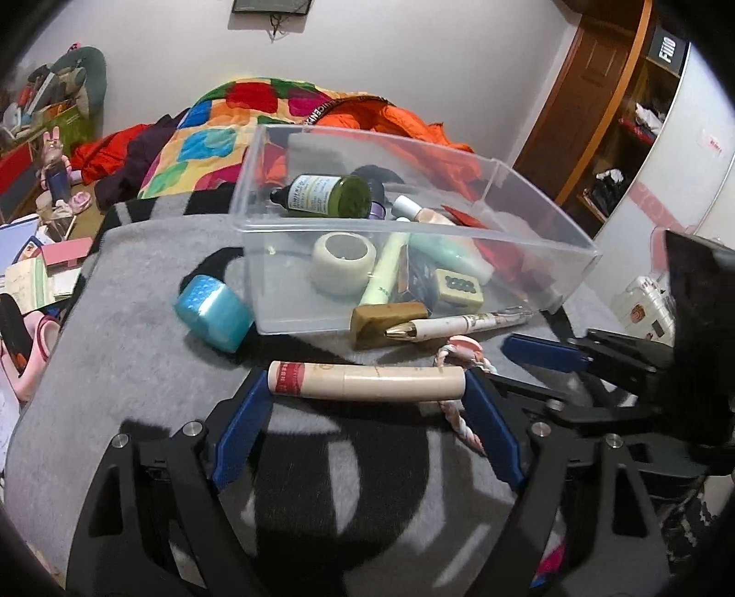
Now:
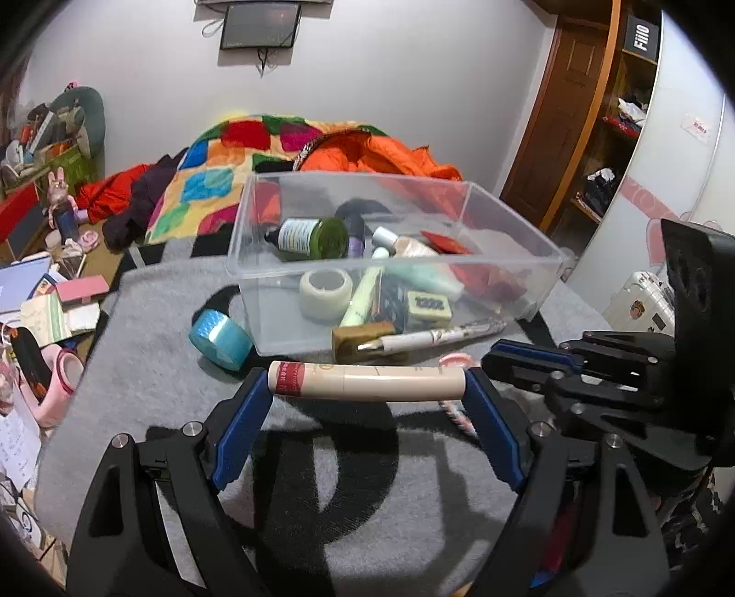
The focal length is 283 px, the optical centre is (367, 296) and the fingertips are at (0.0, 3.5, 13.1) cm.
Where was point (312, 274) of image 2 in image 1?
[329, 239]
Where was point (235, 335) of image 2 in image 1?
[232, 309]
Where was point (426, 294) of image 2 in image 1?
[455, 273]
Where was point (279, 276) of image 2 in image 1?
[290, 238]
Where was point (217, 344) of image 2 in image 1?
[208, 319]
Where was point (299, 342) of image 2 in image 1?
[310, 321]
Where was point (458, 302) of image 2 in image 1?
[485, 287]
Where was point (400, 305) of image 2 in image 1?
[427, 284]
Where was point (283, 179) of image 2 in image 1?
[292, 138]
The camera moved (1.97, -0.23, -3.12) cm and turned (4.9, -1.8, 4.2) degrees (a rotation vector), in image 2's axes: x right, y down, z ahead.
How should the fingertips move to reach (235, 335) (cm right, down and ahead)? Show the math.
Same point in image 1: (232, 309)
Lens distortion: too large to triangulate
Depth by eye ~ 14.8 cm
Right of the camera ~ -7.5 cm
Down from the camera ~ 2.2 cm
Offset = (right, down, depth) - fingertips = (-7.5, 2.2, 14.8) - (0.0, 3.5, 13.1) = (-7.5, -1.3, 1.7) cm
Between the fingers? no
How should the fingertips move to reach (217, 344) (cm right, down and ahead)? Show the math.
Same point in image 1: (208, 319)
Lens distortion: too large to triangulate
Depth by eye ~ 13.9 cm
Right of the camera ~ -8.3 cm
Down from the camera ~ 2.7 cm
Offset = (right, down, depth) - fingertips = (-8.3, 2.7, 13.9) - (0.0, 3.5, 13.1) = (-8.3, -0.8, 0.8) cm
Between the fingers? no
